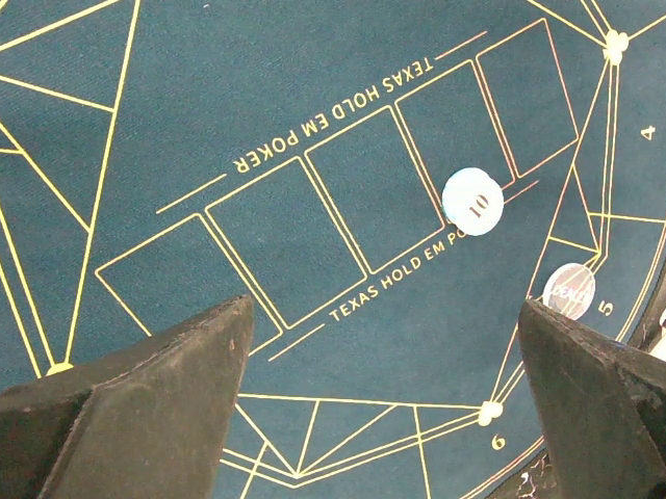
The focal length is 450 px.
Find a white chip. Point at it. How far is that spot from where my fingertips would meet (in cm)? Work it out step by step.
Where the fingertips would meet: pixel (383, 307), depth ≈ 14.9 cm
White chip: pixel (474, 192), depth ≈ 30.4 cm
Ahead = object depth - fingertip depth = 30.4 - 14.9 = 15.5 cm
Right of the fingertips ≈ 5.9 cm
Down from the fingertips ≈ -5.9 cm
Total distance = sqrt(ahead^2 + right^2 + down^2) = sqrt(15.5^2 + 5.9^2 + (-5.9)^2) = 17.6 cm
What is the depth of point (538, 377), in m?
0.128
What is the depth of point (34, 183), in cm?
21.0
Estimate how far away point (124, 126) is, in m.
0.218
